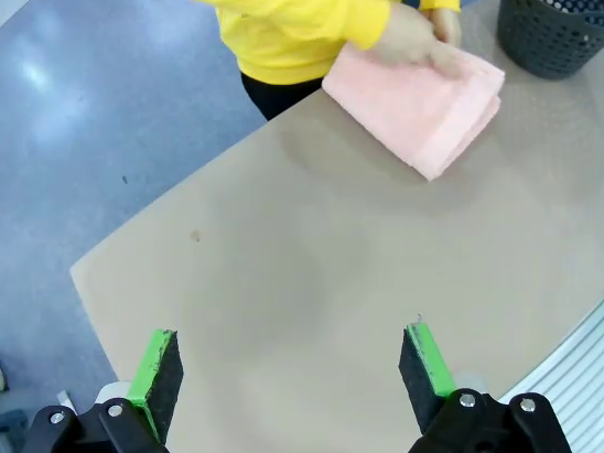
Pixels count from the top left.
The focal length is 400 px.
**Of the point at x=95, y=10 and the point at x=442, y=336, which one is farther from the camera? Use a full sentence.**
Given the point at x=442, y=336 and the point at x=95, y=10, the farther one from the lens is the point at x=95, y=10.

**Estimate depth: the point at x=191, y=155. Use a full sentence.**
The camera is separated from the point at x=191, y=155 by 5.5 feet.

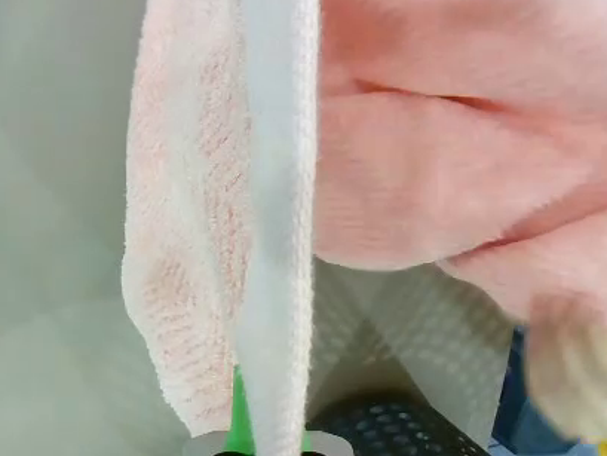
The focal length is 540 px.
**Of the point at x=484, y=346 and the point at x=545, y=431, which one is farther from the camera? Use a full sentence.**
Given the point at x=545, y=431 and the point at x=484, y=346, the farther one from the lens is the point at x=545, y=431.

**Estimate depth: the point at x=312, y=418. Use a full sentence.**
The camera is separated from the point at x=312, y=418 by 1.7 feet.

